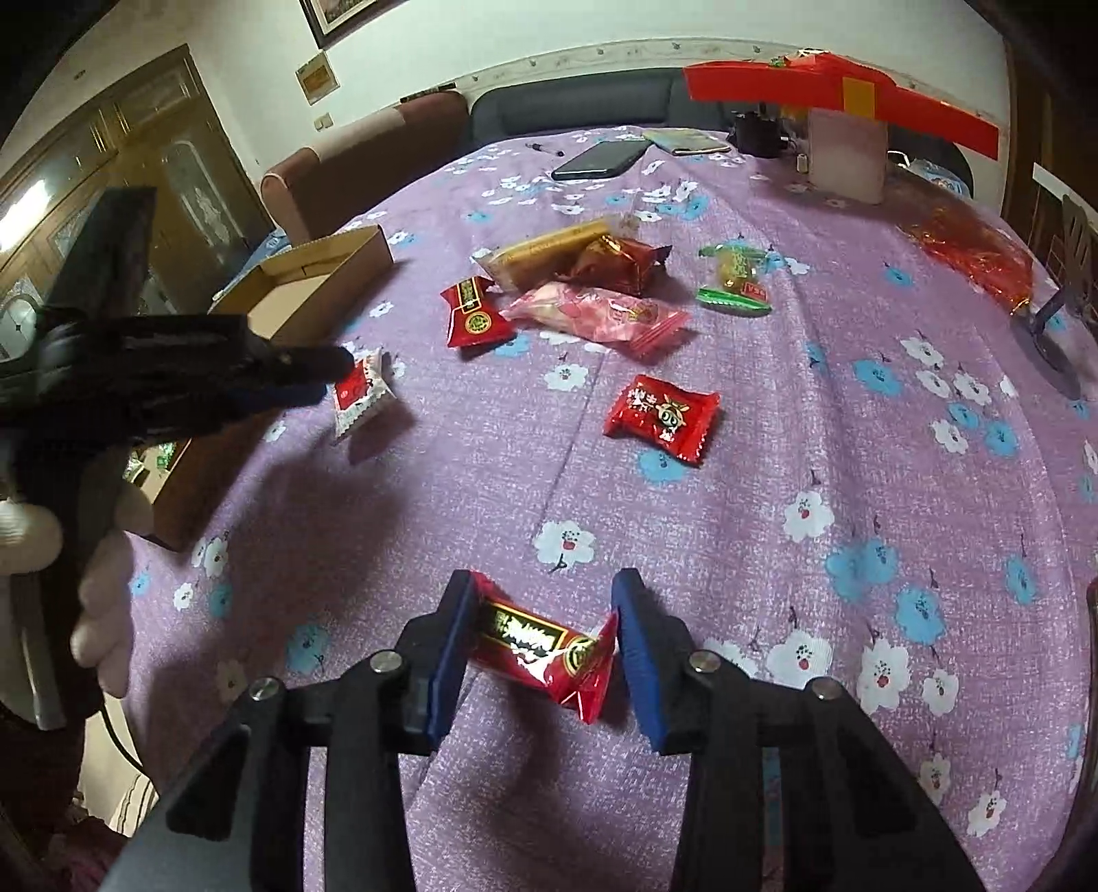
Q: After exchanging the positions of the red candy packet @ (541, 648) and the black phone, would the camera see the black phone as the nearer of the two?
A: yes
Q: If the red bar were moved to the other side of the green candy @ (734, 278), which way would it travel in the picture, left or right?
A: right
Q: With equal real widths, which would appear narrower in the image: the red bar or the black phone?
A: the black phone
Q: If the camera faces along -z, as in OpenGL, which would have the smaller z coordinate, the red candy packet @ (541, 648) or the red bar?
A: the red bar
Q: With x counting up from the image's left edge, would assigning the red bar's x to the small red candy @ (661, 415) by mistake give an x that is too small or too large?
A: too small
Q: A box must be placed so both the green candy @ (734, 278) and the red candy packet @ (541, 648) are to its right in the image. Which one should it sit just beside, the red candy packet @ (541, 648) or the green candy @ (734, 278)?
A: the red candy packet
